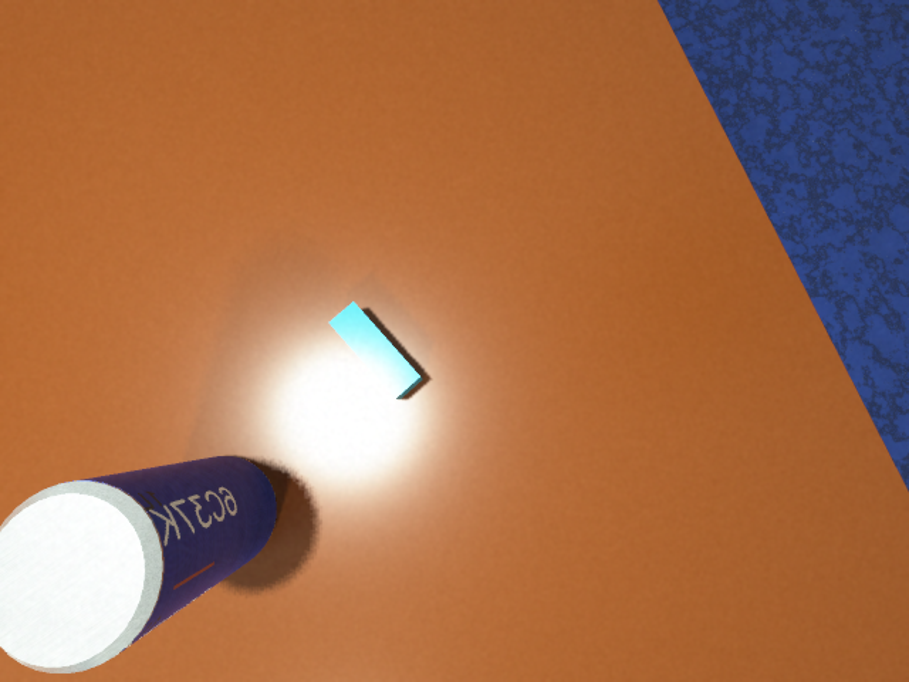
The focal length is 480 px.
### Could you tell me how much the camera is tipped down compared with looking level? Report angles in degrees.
81

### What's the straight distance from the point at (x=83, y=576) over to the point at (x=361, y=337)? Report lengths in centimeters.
16.2

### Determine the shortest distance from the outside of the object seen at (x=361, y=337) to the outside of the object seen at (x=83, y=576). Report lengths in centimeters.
8.9

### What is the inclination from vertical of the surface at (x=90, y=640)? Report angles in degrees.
90

